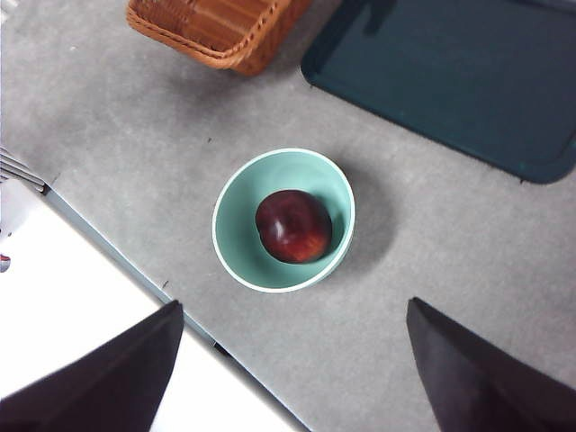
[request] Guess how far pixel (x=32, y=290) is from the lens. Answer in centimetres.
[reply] 45.1
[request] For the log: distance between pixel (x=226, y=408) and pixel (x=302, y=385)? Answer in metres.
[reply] 0.069
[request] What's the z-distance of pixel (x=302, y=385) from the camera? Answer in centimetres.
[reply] 32.8
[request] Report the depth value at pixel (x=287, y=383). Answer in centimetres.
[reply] 33.3
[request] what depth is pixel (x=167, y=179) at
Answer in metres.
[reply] 0.441
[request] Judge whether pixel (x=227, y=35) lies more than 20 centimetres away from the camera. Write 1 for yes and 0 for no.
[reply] 1
